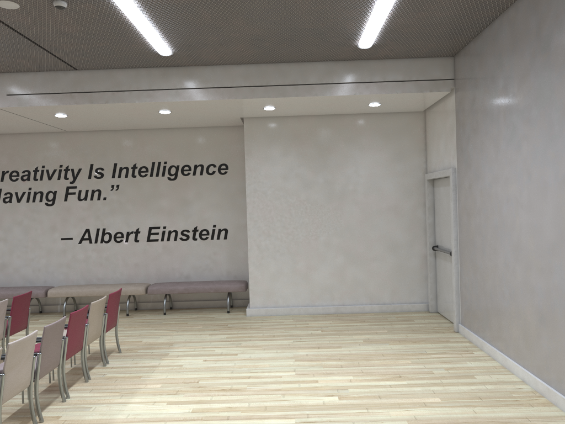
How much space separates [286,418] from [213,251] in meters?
5.36

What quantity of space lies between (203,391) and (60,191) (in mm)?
6062

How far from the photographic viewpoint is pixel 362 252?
28.4ft

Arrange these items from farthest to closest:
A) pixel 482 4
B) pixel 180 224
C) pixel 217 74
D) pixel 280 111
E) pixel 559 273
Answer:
pixel 180 224
pixel 280 111
pixel 217 74
pixel 482 4
pixel 559 273

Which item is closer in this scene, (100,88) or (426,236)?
(100,88)

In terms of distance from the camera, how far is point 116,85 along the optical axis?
280 inches

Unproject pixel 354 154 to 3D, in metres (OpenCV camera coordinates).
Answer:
(1.27, -1.01, 8.62)

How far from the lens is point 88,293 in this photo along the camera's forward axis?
8.99m

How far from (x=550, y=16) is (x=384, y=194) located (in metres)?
4.44

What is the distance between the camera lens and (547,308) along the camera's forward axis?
469 centimetres

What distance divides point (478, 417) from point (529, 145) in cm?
267

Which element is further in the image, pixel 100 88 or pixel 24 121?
pixel 24 121

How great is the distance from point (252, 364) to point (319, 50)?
4.17m

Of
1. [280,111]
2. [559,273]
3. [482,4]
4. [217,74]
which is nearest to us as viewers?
[559,273]

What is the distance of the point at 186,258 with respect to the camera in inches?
376

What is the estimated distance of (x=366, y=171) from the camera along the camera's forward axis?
862 centimetres

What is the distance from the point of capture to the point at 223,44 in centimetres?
619

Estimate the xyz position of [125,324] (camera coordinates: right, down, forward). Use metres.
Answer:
(-2.67, 1.91, 8.34)

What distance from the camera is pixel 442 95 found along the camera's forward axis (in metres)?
7.31

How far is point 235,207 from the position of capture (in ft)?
31.2

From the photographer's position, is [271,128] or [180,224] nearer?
[271,128]

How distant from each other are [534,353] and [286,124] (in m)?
5.33

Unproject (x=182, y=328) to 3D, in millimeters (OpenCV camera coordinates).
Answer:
(-1609, 1878, 7903)
